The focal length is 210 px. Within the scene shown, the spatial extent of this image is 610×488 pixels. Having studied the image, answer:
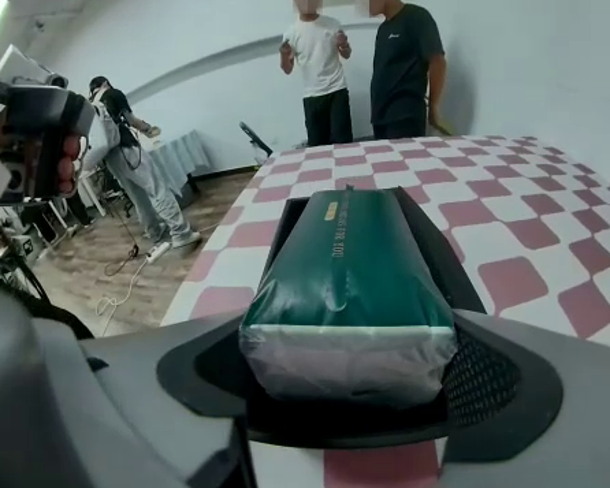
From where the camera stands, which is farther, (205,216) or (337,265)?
(205,216)

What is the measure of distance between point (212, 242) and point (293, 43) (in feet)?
5.45

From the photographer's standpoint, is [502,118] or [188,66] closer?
[502,118]

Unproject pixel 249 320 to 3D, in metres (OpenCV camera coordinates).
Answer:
(-0.023, 0.031, 0.085)

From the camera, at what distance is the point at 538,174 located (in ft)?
0.91

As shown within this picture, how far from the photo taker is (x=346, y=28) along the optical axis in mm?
1305

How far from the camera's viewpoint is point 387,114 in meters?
0.87

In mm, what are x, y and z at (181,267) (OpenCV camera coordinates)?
(-1028, 213, 1680)

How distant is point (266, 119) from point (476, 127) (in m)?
2.17

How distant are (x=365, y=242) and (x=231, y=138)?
9.225ft

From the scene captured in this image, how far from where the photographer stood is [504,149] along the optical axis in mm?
387

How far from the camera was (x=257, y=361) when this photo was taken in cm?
8.8

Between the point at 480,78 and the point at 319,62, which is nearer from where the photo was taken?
the point at 480,78

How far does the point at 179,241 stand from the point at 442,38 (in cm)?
254.3

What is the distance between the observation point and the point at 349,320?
75 millimetres

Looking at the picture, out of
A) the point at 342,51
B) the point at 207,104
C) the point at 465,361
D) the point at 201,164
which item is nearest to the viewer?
the point at 465,361

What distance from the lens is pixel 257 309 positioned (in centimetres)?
8.9

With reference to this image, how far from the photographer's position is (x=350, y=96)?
5.875ft

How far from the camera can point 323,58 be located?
115.6 centimetres

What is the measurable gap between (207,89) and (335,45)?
166.8cm

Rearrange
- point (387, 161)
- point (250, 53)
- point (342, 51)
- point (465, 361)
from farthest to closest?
point (250, 53) → point (342, 51) → point (387, 161) → point (465, 361)

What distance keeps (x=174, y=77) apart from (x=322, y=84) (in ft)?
6.51

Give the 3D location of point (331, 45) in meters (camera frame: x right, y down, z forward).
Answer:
(0.125, -1.448, 1.102)
